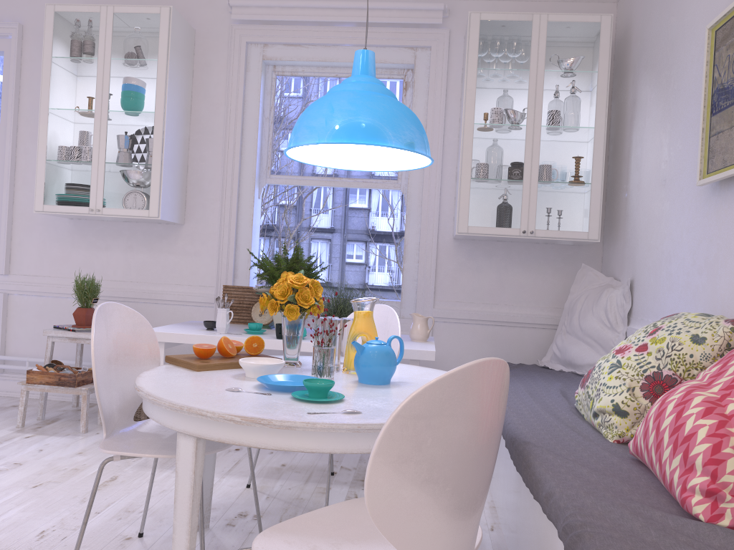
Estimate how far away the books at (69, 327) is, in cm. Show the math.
Opposite edges: (52, 326), (90, 329)
True size ≈ 23.1 cm
Size in the image = √((90 - 52)² + (329 - 326)²) = 38 px
Focal length ≈ 640 px
Depth = focal length × true size / size in the image = 640 × 23.1 / 38 = 389.1 cm
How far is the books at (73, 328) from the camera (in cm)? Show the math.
Opposite edges: (52, 327), (90, 329)
True size ≈ 23.4 cm
Size in the image = √((90 - 52)² + (329 - 327)²) = 38 px
Depth = focal length × true size / size in the image = 640 × 23.4 / 38 = 394.1 cm
